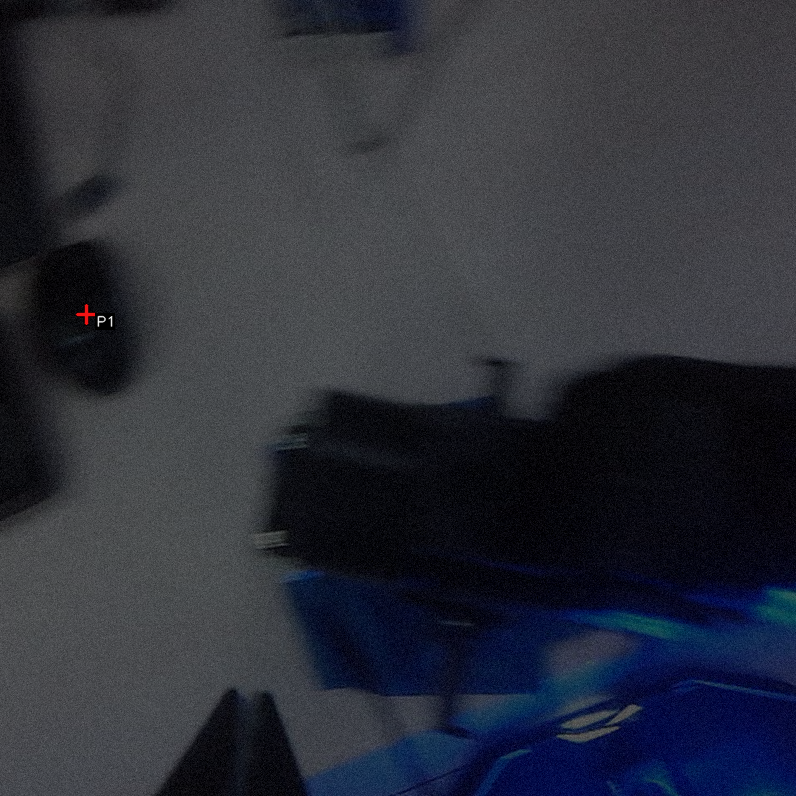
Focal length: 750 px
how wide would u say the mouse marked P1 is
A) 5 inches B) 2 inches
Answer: B
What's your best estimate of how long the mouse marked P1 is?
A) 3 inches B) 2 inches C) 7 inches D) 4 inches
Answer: D
